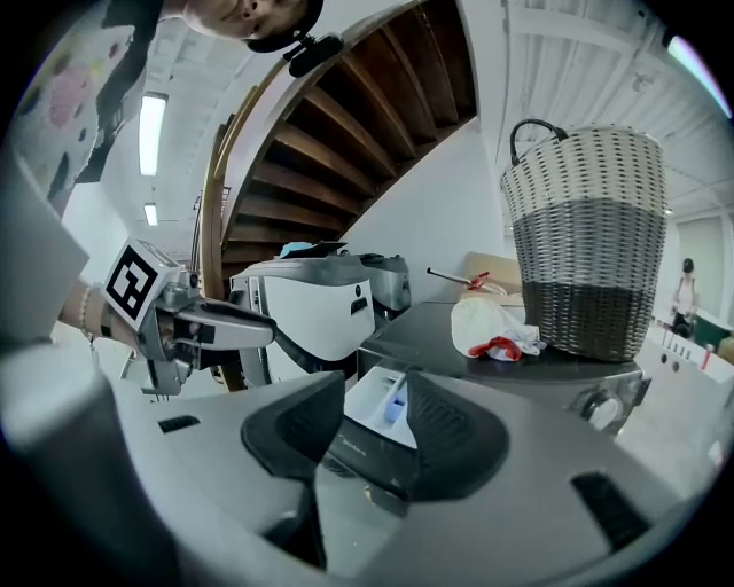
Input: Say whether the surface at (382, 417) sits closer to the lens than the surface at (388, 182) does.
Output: Yes.
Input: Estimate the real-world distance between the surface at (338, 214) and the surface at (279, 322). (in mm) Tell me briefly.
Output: From the surface at (338, 214) to the surface at (279, 322) it is 1595 mm.
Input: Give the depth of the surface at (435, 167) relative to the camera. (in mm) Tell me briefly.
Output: The estimated depth of the surface at (435, 167) from the camera is 1437 mm.
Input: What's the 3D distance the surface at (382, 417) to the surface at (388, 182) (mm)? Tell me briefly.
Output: The 3D distance between the surface at (382, 417) and the surface at (388, 182) comes to 1929 mm.
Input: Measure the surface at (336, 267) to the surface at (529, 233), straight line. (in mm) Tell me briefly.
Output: The estimated distance from the surface at (529, 233) to the surface at (336, 267) is 620 mm.
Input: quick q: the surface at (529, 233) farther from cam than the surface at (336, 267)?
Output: No.
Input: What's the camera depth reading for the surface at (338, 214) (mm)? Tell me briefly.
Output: From the lens, the surface at (338, 214) is about 1858 mm away.
